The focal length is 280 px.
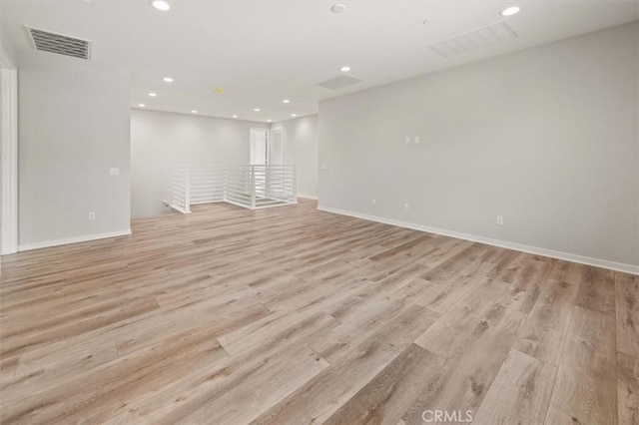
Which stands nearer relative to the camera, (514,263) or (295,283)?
(295,283)

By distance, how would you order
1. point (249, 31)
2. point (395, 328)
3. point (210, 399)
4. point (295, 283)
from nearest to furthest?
1. point (210, 399)
2. point (395, 328)
3. point (295, 283)
4. point (249, 31)

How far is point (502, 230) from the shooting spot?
4.23 m

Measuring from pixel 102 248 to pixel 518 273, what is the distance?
5.35m

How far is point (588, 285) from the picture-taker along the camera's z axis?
9.48ft

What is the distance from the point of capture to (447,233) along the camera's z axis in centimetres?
489

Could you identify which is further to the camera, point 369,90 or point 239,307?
point 369,90

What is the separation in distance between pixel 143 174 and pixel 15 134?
5.03 meters

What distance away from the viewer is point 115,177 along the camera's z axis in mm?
4609

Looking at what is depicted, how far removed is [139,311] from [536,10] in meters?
4.75

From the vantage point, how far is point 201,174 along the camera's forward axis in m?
9.70

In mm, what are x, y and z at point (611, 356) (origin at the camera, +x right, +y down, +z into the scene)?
(1868, 923, 1809)

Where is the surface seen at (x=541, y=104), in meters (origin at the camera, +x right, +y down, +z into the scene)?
(2.97, -1.45, 3.79)

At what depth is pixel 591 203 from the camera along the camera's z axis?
11.5ft

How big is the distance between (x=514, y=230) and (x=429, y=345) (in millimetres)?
3123

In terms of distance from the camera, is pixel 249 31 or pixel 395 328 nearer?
pixel 395 328

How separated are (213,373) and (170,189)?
8.67 m

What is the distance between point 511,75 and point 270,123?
852cm

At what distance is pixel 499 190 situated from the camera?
167 inches

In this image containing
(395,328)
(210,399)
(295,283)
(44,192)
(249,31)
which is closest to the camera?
(210,399)

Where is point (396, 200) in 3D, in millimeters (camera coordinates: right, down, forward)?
(1554, -251, 5680)

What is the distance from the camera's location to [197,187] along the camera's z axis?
9.48m

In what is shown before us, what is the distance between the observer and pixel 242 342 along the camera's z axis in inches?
74.7
